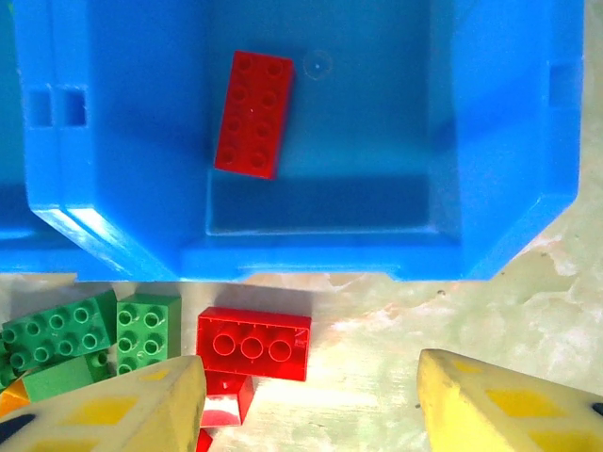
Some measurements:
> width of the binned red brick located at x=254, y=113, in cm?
about 3.4 centimetres
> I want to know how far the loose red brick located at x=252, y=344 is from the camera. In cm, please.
about 21.0 centimetres
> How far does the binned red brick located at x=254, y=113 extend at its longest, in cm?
about 6.4 centimetres
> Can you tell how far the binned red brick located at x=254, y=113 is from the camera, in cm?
about 19.5 centimetres
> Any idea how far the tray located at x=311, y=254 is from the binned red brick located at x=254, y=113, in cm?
about 8.4 centimetres
